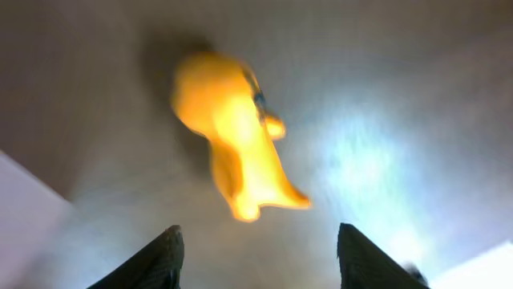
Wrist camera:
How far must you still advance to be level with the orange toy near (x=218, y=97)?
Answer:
11.5 centimeters
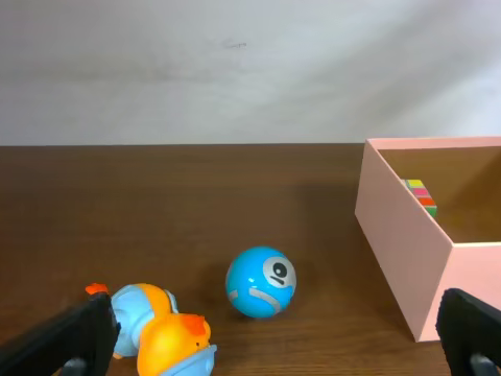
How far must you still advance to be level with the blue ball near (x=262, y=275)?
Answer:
13.4 centimeters
